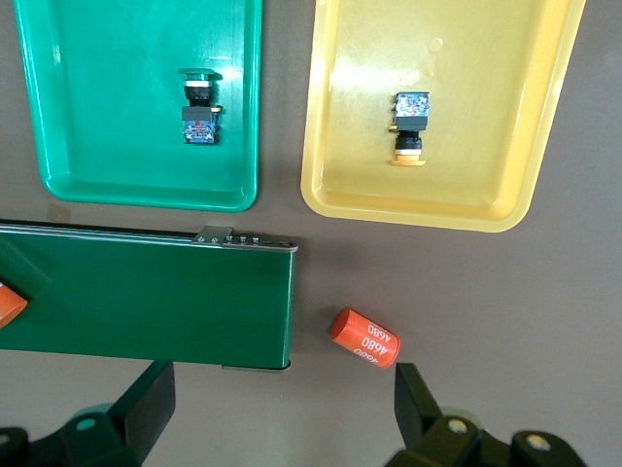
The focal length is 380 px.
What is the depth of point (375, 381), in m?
0.54
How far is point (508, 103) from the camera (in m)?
0.42
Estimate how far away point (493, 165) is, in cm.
44.4
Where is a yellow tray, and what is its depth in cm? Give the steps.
Pixel: (489, 58)
Edge pixels: (309, 96), (552, 117)
Size in pixels = sqrt((552 - 309)**2 + (117 - 96)**2) = 244 px
Real size ~ 26.3 cm
Distance = focal length * real size / size in pixels = 380 * 26.3 / 244 = 41.0 cm
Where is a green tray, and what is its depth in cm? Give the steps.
Pixel: (102, 60)
Edge pixels: (30, 106), (258, 106)
Size in pixels = 258 - 30 = 228 px
Real size ~ 24.9 cm
Distance = focal length * real size / size in pixels = 380 * 24.9 / 228 = 41.5 cm
